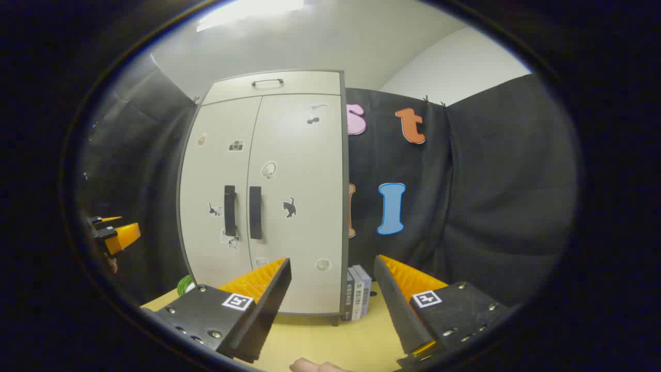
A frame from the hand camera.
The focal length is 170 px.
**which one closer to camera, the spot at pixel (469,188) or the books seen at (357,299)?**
The closer one is the books seen at (357,299).

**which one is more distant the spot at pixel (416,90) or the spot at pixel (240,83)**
I'd go with the spot at pixel (416,90).

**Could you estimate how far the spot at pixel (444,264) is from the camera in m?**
Roughly 0.773 metres.

